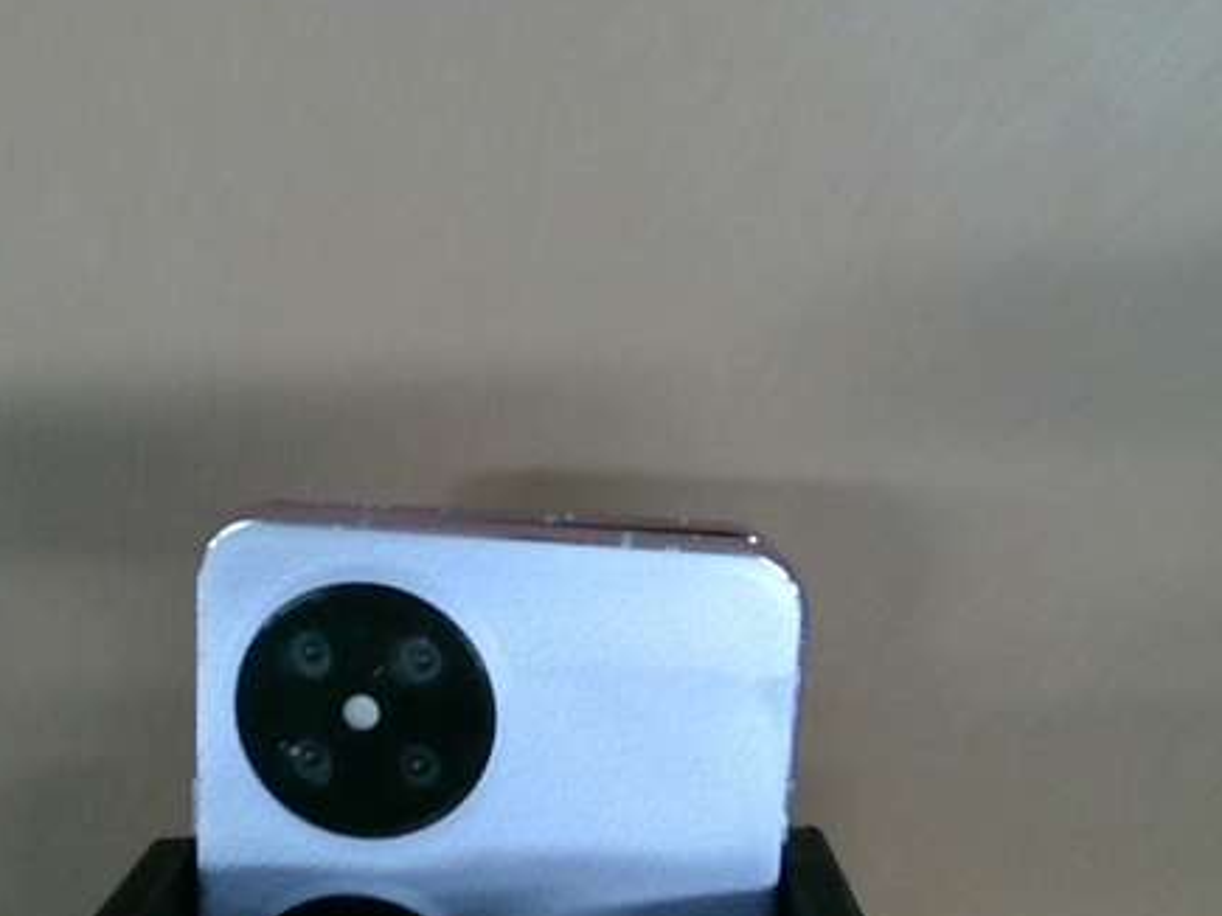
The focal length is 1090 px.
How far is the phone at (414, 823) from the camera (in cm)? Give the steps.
Real size ≈ 7.0 cm
Opposite edges: (194, 819), (784, 832)
Size in the image = √((784 − 194)² + (832 − 819)²) = 590 px
Depth = focal length × real size / size in the image = 1090 × 7.0 / 590 = 12.9 cm
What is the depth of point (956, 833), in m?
0.18
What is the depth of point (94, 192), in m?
0.17
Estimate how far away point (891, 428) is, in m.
0.17
